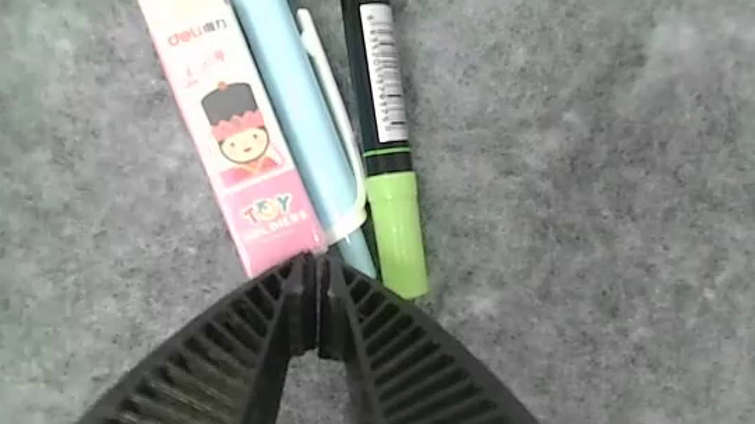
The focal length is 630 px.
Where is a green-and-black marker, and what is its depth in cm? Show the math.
Position in the image: (370, 78)
Endpoints: (350, 72), (400, 65)
Size in the image = √((400 − 350)² + (72 − 65)²) = 50 px
Actual size ≈ 1.0 cm
Distance = focal length × actual size ÷ size in the image = 630 × 1.0 ÷ 50 = 12.6 cm
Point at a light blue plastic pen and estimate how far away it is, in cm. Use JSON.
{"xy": [271, 52], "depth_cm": 12.7}
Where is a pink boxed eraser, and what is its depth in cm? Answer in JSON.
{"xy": [230, 138], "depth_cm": 12.0}
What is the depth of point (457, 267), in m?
0.138
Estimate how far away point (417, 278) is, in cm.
12.8
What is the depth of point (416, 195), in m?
0.131
